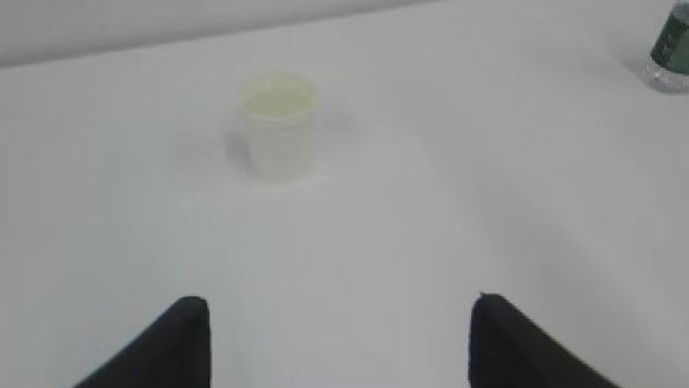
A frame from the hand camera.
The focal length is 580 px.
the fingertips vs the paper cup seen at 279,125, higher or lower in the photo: lower
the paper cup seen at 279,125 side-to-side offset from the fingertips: left 4.7 cm
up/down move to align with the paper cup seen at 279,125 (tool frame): down 5.4 cm
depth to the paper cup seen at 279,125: 48.2 cm
